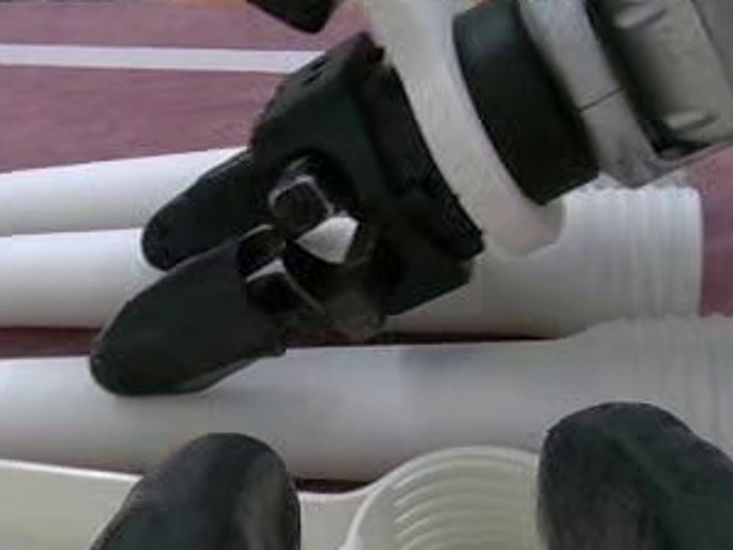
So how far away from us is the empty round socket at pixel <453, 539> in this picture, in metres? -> Looks like 0.230 m.
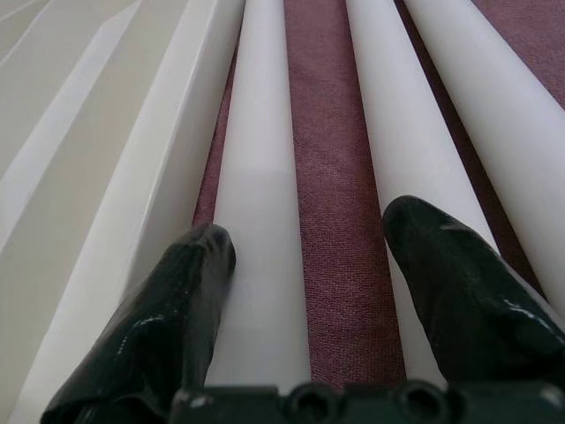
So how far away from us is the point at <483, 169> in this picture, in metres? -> Looks like 0.147 m.
